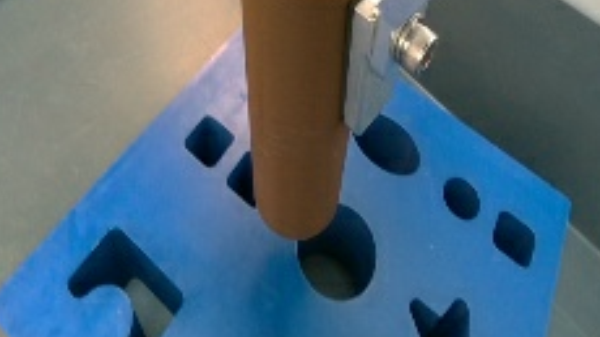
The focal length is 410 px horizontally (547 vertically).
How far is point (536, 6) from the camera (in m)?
0.282
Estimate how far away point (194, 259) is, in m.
0.208
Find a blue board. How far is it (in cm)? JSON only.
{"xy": [410, 333], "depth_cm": 20.3}
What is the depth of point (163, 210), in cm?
22.0
